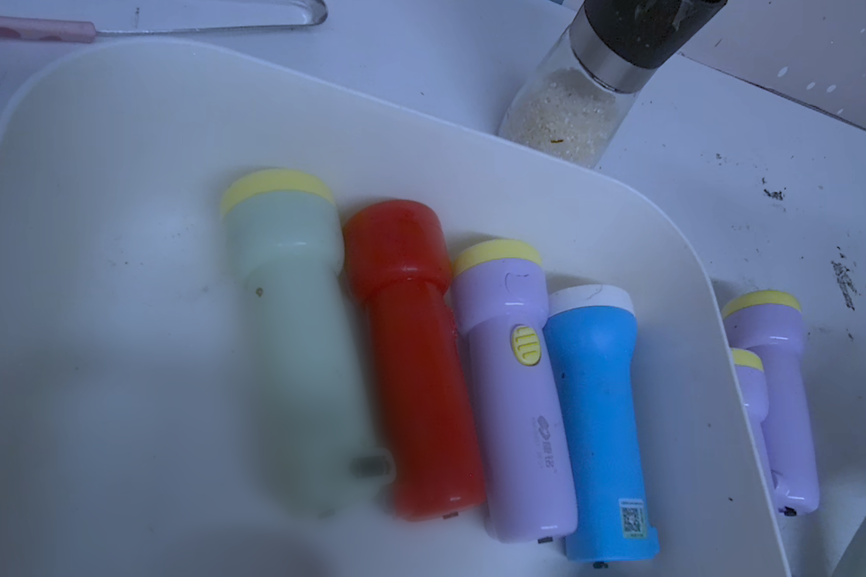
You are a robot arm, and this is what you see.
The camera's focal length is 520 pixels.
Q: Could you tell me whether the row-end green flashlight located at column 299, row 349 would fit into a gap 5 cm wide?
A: Yes
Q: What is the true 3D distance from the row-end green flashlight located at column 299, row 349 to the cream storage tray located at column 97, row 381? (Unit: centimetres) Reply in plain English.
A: The row-end green flashlight located at column 299, row 349 and the cream storage tray located at column 97, row 381 sit about 7.3 cm from each other.
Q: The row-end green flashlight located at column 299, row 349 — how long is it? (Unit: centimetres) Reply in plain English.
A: The span of the row-end green flashlight located at column 299, row 349 along its longest direction is 12.4 cm.
